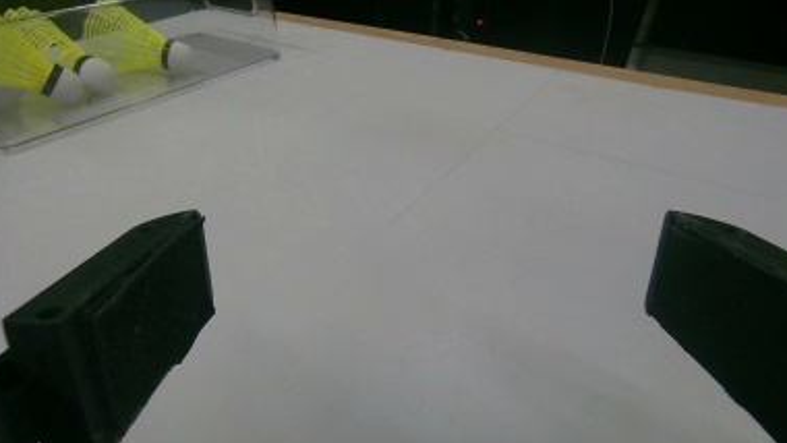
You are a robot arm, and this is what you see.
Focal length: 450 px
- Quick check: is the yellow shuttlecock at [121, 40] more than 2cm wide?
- Yes
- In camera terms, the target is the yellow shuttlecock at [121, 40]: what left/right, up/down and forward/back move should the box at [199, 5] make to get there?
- Left: 3.9cm, down: 4.5cm, back: 4.2cm
